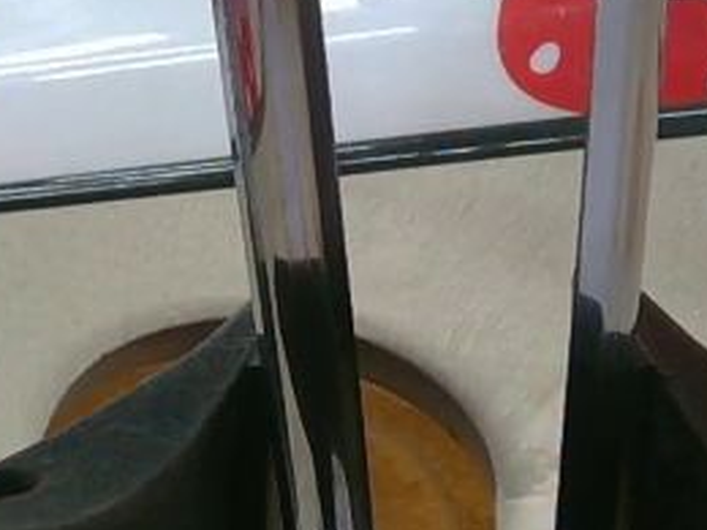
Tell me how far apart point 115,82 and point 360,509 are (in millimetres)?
115

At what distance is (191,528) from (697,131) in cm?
13.6

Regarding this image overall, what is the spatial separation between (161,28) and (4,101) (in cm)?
3.3

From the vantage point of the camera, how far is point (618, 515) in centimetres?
10.2

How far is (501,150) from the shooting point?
18.7 cm

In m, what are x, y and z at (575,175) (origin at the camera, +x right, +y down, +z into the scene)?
(0.044, -0.018, 0.210)

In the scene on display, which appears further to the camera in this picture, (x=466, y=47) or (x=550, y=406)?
(x=550, y=406)

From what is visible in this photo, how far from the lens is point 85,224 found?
22.6 cm

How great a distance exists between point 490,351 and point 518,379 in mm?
11

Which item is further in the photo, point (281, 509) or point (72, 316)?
point (72, 316)

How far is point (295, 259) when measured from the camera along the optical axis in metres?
0.094

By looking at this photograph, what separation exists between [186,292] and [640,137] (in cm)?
15.3

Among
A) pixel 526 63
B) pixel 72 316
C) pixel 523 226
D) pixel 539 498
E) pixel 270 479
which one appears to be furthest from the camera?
pixel 539 498

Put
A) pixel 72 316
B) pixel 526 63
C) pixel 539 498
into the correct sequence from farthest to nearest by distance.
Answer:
pixel 539 498
pixel 72 316
pixel 526 63

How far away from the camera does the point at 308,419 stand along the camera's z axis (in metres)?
0.101

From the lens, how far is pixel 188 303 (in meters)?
0.236

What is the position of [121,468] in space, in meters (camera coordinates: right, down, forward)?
(-0.017, 0.015, 0.081)

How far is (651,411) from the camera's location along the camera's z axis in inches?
3.61

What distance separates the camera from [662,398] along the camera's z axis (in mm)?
93

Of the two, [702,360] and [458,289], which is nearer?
[702,360]

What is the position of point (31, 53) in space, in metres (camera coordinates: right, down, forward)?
(-0.058, -0.039, 0.197)

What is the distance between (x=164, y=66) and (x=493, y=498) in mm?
126

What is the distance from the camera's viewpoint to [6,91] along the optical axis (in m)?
0.201
